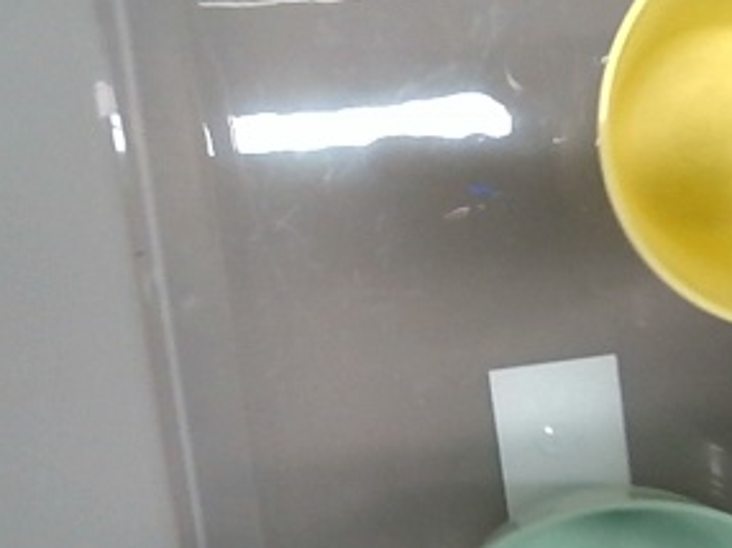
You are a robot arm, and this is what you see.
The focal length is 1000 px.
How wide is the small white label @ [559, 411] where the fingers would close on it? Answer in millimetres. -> I'd put it at 34 millimetres.
